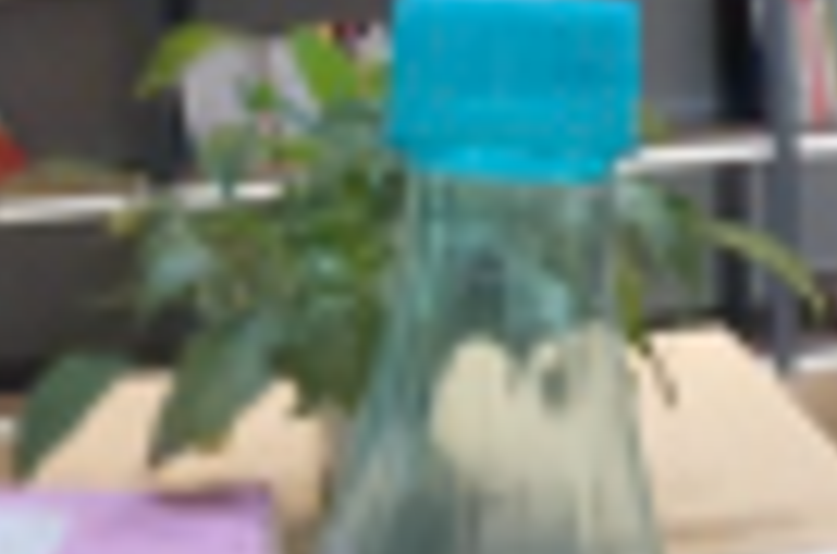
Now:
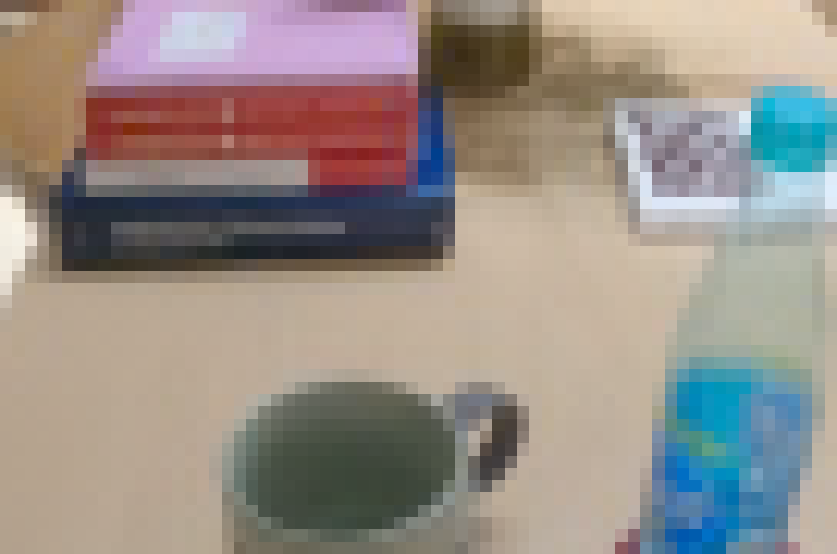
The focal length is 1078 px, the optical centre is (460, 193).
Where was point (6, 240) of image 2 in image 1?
out of view
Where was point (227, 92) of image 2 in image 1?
out of view
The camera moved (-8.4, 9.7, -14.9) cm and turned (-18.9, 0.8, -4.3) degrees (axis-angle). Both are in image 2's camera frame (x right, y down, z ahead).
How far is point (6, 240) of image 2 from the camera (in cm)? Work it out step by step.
In image 1: out of view, so can't triangulate
Estimated depth ~ 211.1 cm
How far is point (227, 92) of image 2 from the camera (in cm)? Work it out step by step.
In image 1: out of view, so can't triangulate
Estimated depth ~ 63.2 cm
